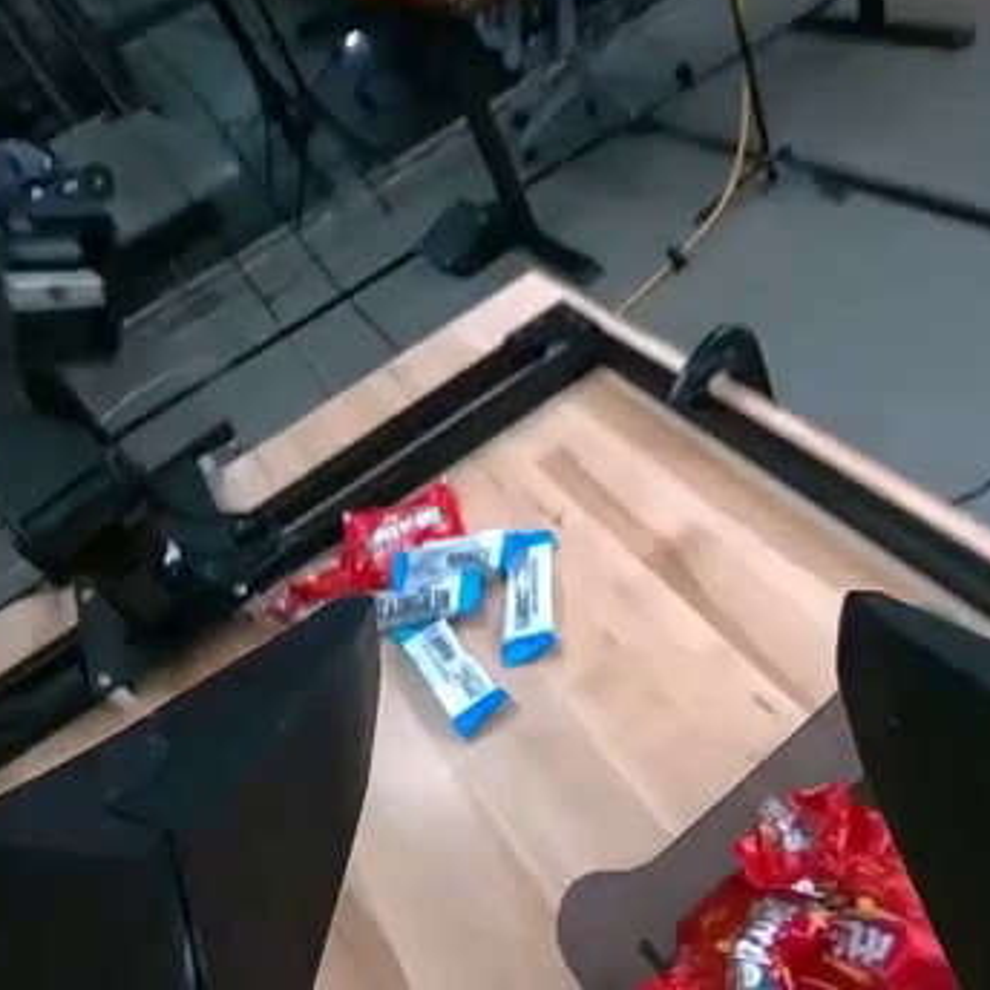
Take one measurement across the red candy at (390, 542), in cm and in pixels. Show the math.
Real size ~ 8.7 cm
Edges: (341, 560), (460, 518)
Size in the image = sqrt((460 - 341)**2 + (560 - 518)**2) = 126 px
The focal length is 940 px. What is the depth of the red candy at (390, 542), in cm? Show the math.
Distance = focal length * real size / size in the image = 940 * 8.7 / 126 = 64.9 cm
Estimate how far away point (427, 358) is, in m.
0.821
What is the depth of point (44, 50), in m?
2.876
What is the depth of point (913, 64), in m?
2.754
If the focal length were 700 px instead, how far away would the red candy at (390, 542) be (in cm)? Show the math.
Distance = focal length * real size / size in the image = 700 * 8.7 / 126 = 48.3 cm
